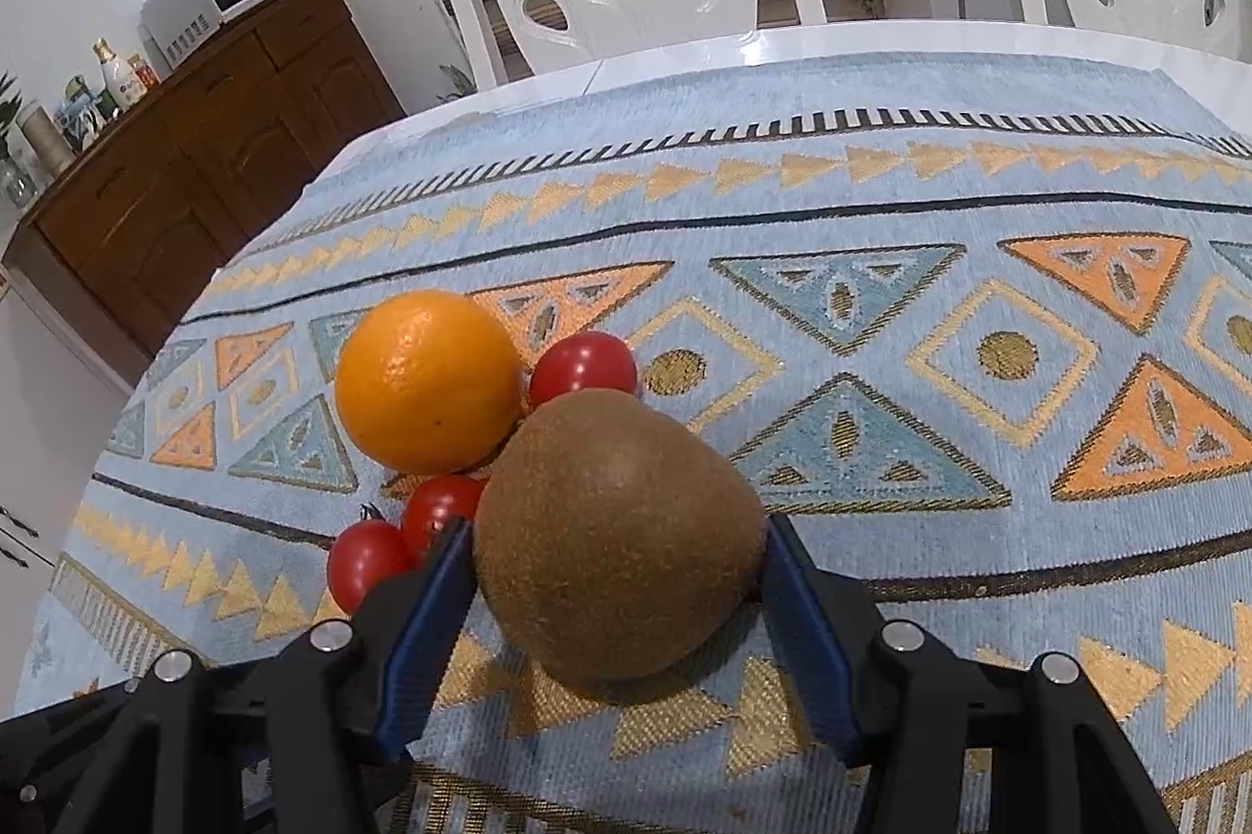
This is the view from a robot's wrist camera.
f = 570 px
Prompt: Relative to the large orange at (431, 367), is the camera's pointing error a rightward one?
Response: Yes

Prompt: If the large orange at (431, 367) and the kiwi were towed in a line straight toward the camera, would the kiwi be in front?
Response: Yes

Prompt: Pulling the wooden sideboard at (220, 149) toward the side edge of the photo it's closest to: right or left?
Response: Left

